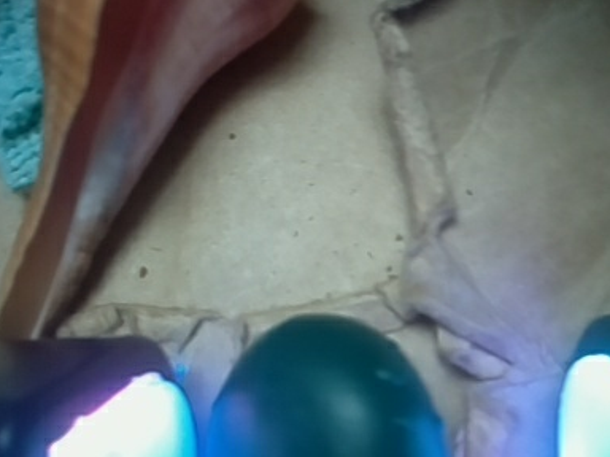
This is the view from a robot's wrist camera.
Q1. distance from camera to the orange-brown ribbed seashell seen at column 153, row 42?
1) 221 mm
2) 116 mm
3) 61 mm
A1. 3)

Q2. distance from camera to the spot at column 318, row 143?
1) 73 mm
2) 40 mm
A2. 1)

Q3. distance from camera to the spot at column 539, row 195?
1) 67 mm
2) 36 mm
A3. 1)

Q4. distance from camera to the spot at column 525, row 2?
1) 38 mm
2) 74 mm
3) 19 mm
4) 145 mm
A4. 2)

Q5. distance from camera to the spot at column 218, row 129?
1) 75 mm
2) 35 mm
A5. 1)

